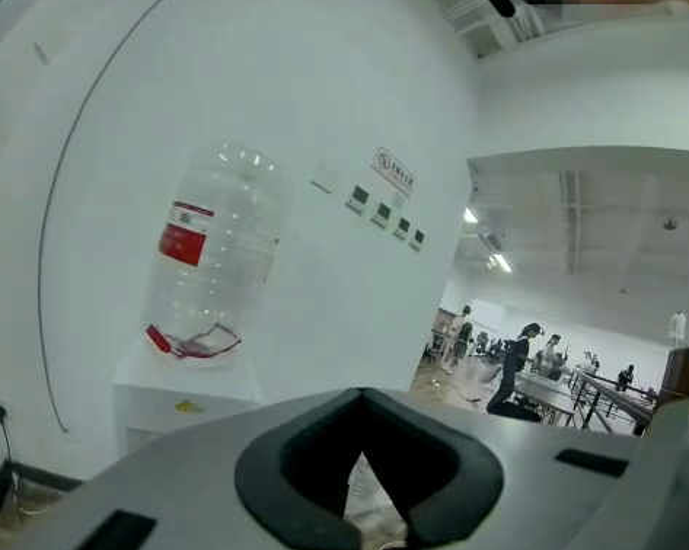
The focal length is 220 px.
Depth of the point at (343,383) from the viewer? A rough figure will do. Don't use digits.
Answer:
thirty-six inches
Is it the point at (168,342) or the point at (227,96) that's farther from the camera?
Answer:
the point at (227,96)
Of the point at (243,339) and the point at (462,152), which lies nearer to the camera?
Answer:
the point at (243,339)
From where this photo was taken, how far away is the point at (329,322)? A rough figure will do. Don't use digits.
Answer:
thirty-three inches
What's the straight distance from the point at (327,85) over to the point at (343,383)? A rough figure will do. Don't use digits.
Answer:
forty-eight inches
